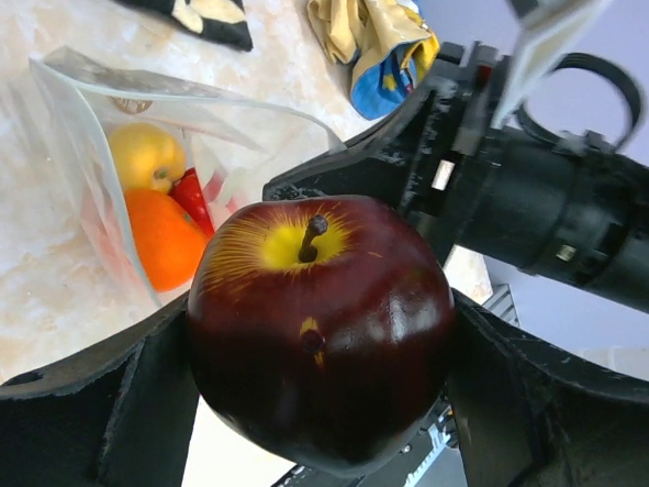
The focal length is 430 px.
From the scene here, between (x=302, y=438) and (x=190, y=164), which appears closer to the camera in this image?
(x=302, y=438)

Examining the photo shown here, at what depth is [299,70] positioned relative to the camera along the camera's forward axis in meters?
0.541

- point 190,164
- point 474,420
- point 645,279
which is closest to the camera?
point 474,420

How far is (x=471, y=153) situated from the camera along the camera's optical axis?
14.7cm

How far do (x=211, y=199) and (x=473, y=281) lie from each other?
1.811 ft

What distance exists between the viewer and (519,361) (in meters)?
0.083

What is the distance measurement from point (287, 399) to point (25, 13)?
1.284 ft

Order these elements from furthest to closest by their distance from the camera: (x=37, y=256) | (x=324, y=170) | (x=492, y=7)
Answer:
(x=492, y=7), (x=37, y=256), (x=324, y=170)

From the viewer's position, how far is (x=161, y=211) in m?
0.286

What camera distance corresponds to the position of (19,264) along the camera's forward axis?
300 mm

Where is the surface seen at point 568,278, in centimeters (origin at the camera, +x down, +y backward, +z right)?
(1.5, -18.0, 10.3)

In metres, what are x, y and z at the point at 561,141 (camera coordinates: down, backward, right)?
(-0.042, -0.175, 0.098)

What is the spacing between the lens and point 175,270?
0.908ft

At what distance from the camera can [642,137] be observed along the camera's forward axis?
2.136 ft

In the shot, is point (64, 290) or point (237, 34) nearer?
point (64, 290)

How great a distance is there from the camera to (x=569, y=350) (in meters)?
0.809

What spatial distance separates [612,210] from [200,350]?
159mm

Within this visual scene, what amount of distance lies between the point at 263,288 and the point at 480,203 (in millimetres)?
109

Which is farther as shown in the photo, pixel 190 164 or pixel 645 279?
pixel 190 164

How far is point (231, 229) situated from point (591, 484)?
0.092 meters

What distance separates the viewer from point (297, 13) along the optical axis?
1.825ft

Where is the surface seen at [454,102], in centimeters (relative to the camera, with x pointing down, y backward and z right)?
(-5.0, -15.3, 4.6)

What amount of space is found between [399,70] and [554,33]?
502 millimetres
